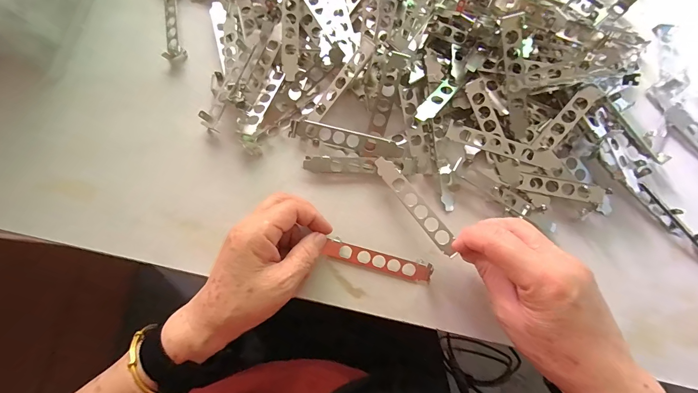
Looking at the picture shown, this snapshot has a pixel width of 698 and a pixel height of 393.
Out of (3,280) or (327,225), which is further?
(3,280)

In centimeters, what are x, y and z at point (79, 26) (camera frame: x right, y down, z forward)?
(-32.7, -20.6, 39.1)

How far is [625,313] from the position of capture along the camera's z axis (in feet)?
1.042

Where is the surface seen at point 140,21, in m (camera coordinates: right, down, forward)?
(-0.271, -0.227, 0.420)

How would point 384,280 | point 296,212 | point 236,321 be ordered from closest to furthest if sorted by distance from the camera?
point 236,321 → point 296,212 → point 384,280

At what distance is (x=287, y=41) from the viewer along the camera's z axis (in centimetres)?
36.0

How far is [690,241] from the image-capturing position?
33.6cm

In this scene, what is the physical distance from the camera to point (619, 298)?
0.323 metres

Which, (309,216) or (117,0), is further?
(117,0)

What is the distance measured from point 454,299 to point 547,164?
0.168 metres

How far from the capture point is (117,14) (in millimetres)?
404

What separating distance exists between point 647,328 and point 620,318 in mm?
29

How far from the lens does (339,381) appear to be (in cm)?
35.2

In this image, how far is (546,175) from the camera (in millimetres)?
336

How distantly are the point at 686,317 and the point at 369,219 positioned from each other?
0.332 m

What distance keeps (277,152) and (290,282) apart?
0.500ft

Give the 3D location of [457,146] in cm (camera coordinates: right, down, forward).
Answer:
(12.2, -5.6, 36.2)

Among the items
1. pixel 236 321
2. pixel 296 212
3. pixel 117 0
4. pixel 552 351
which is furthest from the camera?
pixel 117 0

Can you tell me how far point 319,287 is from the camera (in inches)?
12.58

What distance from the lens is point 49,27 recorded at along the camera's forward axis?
0.361 m

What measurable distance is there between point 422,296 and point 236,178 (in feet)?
0.756

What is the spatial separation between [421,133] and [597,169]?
196mm
